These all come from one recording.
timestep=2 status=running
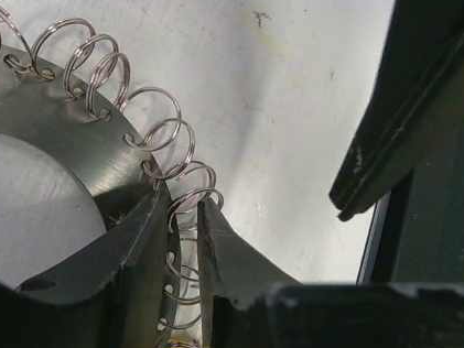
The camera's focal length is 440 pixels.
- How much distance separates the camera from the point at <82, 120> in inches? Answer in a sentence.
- The photo places the point at <82, 120> at a depth of 6 in.
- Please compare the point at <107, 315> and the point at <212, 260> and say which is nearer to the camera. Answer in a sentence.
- Measured from the camera, the closer of the point at <107, 315> and the point at <212, 260> is the point at <107, 315>.
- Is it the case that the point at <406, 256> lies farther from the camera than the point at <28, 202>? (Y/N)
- Y
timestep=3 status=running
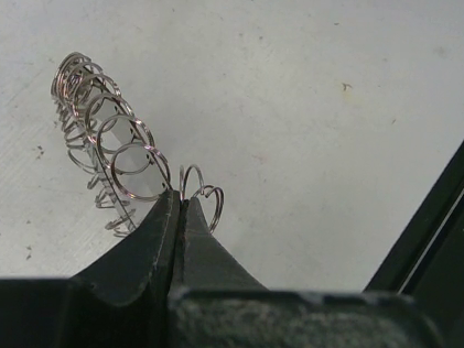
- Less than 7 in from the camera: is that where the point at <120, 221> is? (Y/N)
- N
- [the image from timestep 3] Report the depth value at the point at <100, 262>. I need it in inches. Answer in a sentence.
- The point at <100, 262> sits 3 in from the camera.
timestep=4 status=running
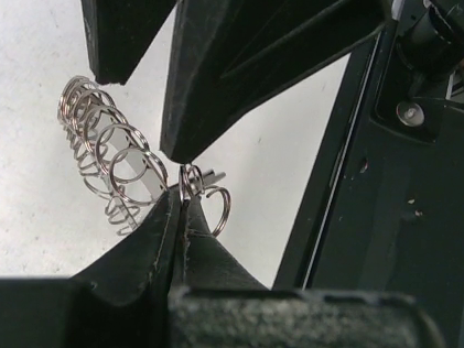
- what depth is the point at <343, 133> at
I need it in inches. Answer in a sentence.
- The camera sees the point at <343, 133> at a depth of 18 in.
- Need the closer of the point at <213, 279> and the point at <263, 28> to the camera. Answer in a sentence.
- For the point at <213, 279> versus the point at <263, 28>, closer to the camera is the point at <213, 279>.
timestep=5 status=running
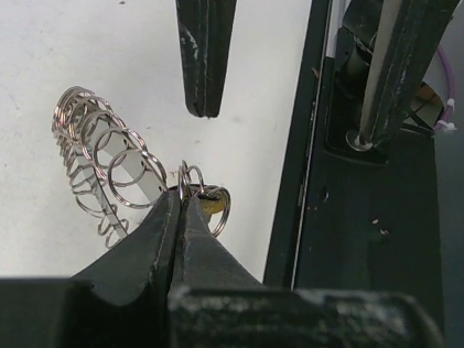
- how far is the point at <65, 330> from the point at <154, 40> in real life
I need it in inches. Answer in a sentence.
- The straight-line distance between the point at <154, 40> and the point at <65, 330> is 21 in.
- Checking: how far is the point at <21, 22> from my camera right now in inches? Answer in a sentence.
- The photo places the point at <21, 22> at a depth of 20 in.
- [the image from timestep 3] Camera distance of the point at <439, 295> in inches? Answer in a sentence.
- The estimated depth of the point at <439, 295> from the camera is 14 in.
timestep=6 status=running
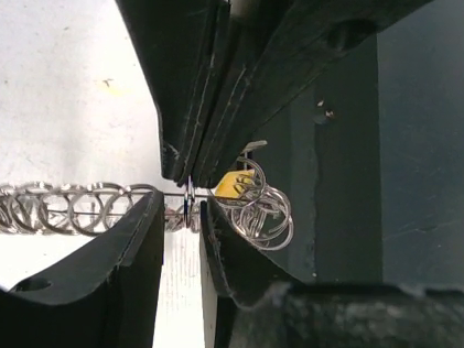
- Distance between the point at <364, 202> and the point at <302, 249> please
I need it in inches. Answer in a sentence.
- In the real scene, the point at <364, 202> and the point at <302, 249> are separated by 3 in, point to point.
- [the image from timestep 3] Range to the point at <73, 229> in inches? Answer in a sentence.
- The estimated depth of the point at <73, 229> from the camera is 13 in.
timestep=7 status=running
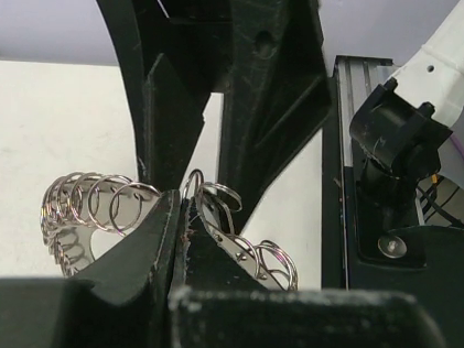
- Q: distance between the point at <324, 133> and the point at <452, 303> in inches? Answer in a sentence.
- In the real scene, the point at <324, 133> and the point at <452, 303> are separated by 11 in, point to point.
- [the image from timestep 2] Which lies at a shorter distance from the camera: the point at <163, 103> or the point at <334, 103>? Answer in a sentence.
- Comparing the point at <163, 103> and the point at <334, 103>, the smaller distance from the camera belongs to the point at <163, 103>.
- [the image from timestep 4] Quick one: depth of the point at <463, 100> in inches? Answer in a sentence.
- The point at <463, 100> appears at a camera distance of 19 in.
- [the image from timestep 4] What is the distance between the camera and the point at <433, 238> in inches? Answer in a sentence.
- The distance from the camera to the point at <433, 238> is 16 in.
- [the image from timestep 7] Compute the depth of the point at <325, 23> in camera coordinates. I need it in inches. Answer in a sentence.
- The distance between the lens and the point at <325, 23> is 28 in.
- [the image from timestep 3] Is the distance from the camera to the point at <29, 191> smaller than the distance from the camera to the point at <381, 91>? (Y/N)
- Y
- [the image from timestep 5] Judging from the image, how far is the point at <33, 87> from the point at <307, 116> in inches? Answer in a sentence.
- The Euclidean distance from the point at <33, 87> to the point at <307, 116> measures 12 in.
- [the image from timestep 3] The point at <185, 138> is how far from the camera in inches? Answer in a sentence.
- The distance between the lens and the point at <185, 138> is 14 in.
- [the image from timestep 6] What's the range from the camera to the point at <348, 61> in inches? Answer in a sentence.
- From where the picture was taken, the point at <348, 61> is about 18 in away.
